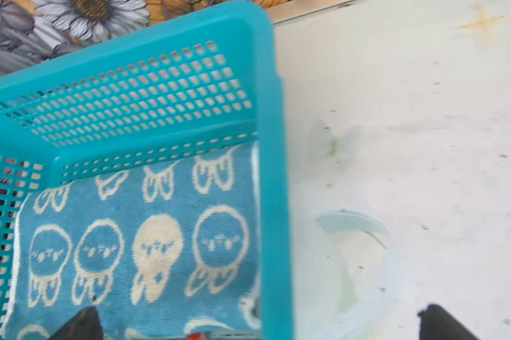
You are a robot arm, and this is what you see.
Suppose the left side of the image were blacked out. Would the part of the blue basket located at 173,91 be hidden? yes
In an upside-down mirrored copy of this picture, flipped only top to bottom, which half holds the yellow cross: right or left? right
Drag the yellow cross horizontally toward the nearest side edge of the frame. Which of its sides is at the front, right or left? right
